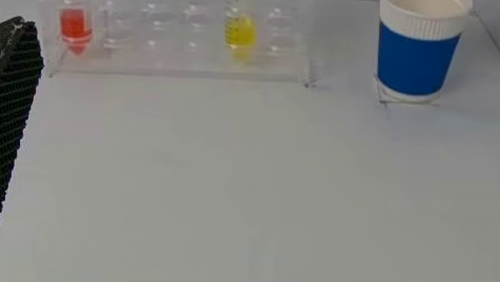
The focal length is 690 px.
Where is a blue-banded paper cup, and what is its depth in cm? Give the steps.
Position in the image: (422, 3)
Opposite edges: (379, 38), (458, 40)
Span in pixels = √((458 − 379)² + (40 − 38)²) = 79 px
Real span ≈ 6.4 cm
Distance from the camera = focal length × real span ÷ span in pixels = 690 × 6.4 ÷ 79 = 55.9 cm
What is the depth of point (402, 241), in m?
0.463
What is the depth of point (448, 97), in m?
0.609
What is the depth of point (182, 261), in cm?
44.0
